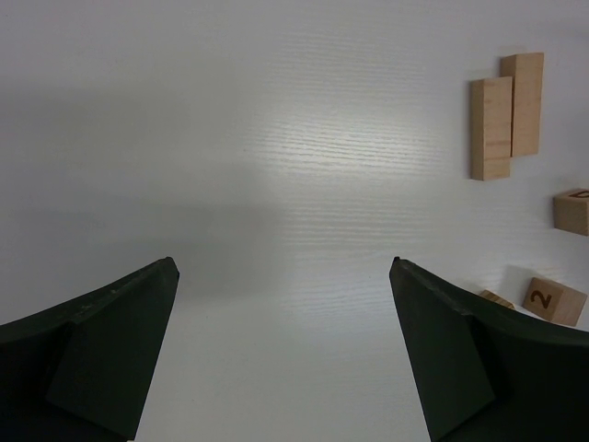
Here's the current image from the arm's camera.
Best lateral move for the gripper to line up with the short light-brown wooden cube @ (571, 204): right.
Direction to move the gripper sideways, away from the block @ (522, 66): left.
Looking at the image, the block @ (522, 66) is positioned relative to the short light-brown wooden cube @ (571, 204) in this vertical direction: up.
